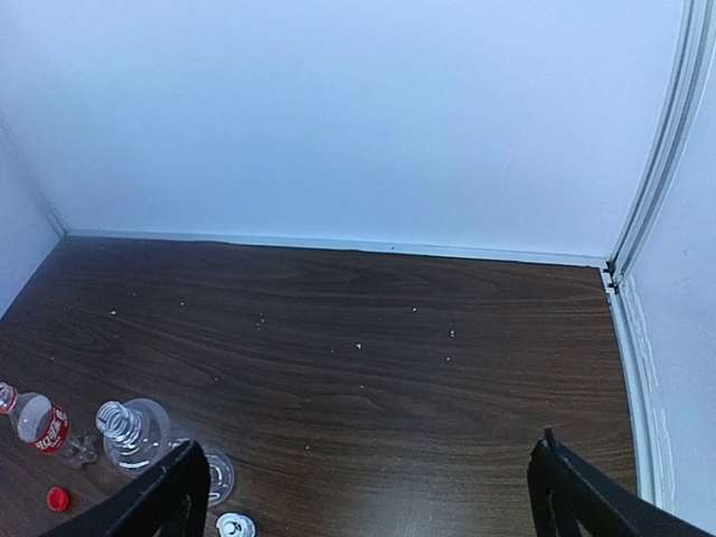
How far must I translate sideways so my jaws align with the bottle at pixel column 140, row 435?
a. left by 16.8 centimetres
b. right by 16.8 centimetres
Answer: a
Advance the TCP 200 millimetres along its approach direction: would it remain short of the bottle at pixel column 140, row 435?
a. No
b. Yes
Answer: a
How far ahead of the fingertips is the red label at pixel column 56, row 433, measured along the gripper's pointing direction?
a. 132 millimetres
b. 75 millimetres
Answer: a
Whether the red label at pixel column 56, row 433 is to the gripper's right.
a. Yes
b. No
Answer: b
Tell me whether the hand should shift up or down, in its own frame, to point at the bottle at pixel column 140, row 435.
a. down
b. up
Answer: a
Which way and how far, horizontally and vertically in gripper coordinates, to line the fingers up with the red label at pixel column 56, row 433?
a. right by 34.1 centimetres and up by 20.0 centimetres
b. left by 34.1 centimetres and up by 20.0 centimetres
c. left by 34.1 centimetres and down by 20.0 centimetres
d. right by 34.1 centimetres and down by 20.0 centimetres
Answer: c
